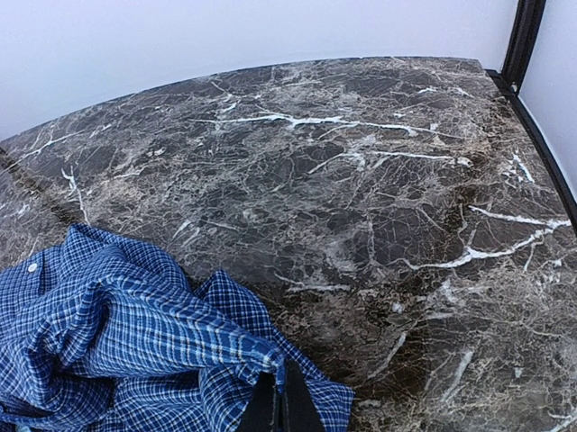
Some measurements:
Along the depth axis, point <178, 25> lies beyond point <444, 374> by two hundred two millimetres.
Looking through the camera, point <26, 246> is about three hundred twenty-three millimetres away.
The range from the camera to point <32, 289> is two hundred thirty-six millimetres.
The camera is separated from point <51, 106> by four hundred ninety-three millimetres.
Point <330, 413> lies at a distance from point <26, 246> of about four hundred twenty-one millimetres.
The distance from point <188, 203> to point <32, 289> is one hundred ninety-three millimetres.
